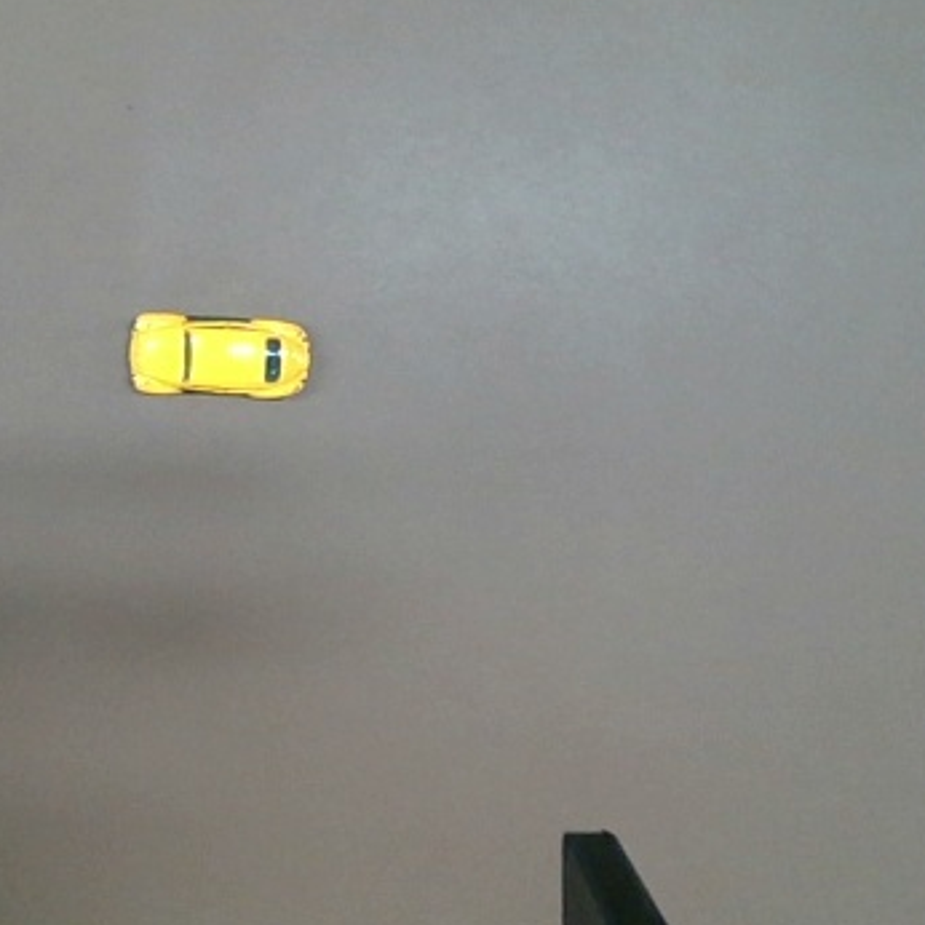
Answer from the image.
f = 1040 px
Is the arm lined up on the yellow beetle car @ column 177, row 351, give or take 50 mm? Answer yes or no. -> No
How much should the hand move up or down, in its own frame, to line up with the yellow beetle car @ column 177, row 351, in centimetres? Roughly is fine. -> up 8
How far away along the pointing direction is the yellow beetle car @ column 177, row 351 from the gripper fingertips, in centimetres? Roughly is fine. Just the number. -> 43
